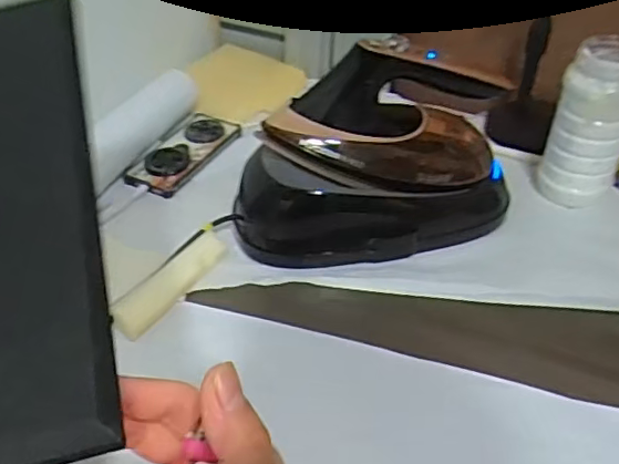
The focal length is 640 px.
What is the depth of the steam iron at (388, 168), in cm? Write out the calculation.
Edges: (234, 199), (510, 199)
Physical size across the line of sight ≈ 28.3 cm
Apparent size = 510 − 234 = 276 px
Distance = focal length × physical size / apparent size = 640 × 28.3 / 276 = 65.6 cm
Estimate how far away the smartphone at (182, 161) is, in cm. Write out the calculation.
Edges: (147, 191), (229, 121)
Physical size across the line of sight ≈ 13.9 cm
Apparent size = √((229 − 147)² + (191 − 121)²) = 108 px
Distance = focal length × physical size / apparent size = 640 × 13.9 / 108 = 82.4 cm
